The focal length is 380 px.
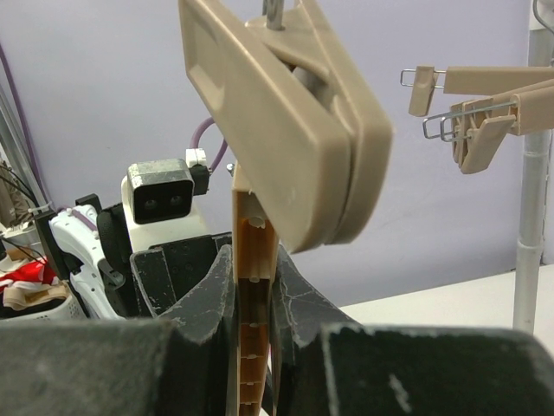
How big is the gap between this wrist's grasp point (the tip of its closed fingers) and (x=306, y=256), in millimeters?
717

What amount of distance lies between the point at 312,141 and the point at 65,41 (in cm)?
78.2

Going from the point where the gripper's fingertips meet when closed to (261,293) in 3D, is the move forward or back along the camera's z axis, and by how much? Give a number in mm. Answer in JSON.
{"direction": "back", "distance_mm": 56}

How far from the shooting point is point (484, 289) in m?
0.790

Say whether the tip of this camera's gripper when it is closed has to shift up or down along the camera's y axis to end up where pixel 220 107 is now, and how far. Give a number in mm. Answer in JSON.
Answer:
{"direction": "up", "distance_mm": 43}

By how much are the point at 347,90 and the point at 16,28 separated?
824 mm

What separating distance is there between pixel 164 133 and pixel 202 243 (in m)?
0.531

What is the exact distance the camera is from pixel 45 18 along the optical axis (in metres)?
0.652

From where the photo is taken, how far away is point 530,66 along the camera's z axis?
0.379 meters

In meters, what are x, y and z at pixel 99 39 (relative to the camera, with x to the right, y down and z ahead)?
(-0.327, -0.310, 0.670)

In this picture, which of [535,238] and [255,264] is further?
[535,238]

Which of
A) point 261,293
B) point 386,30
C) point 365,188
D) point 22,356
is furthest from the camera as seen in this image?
point 386,30

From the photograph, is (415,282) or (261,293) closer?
(261,293)

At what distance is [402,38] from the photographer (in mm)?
702

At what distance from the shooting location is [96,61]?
2.240 ft

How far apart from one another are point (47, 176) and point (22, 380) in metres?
0.858

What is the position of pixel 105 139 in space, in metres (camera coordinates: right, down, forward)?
(-0.345, -0.136, 0.733)

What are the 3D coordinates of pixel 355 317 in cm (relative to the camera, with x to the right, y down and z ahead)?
(16.2, 22.8, 78.6)

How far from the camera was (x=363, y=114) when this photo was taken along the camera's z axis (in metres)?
0.063

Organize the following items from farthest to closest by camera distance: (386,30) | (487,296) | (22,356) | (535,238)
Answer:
1. (487,296)
2. (386,30)
3. (535,238)
4. (22,356)

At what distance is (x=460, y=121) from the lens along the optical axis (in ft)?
1.062

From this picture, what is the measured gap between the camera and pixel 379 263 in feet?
2.867

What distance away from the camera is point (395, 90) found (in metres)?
0.736

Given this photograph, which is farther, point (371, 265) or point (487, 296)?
point (371, 265)

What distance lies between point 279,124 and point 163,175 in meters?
0.200

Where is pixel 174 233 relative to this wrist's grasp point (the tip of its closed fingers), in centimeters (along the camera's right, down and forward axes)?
(-6.8, 0.2, 12.6)
